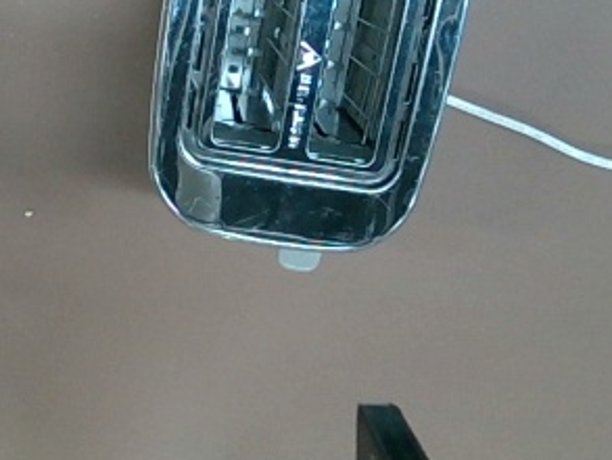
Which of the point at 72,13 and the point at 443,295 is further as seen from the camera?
the point at 443,295

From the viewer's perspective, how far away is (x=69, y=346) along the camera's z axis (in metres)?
0.658

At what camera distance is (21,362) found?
0.658 metres

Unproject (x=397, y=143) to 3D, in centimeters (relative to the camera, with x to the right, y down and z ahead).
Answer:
(4.8, -4.8, 44.8)

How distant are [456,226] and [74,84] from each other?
31.5 cm

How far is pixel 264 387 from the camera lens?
69.1 cm

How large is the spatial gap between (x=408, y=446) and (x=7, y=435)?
620mm

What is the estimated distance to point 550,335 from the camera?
2.305 ft

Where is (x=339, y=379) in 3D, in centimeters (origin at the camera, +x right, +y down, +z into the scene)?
(2.4, 12.1, 69.6)

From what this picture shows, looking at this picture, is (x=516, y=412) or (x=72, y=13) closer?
(x=72, y=13)

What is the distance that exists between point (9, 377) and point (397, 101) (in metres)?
0.416

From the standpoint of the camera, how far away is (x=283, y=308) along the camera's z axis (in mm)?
667

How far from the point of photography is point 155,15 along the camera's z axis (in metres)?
0.571

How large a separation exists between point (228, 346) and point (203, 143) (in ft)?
0.923

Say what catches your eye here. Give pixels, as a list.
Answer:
- toaster (320, 95)

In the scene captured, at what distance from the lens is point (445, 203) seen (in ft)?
2.137

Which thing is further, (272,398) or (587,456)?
(587,456)

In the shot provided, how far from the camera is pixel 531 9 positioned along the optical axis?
604 millimetres
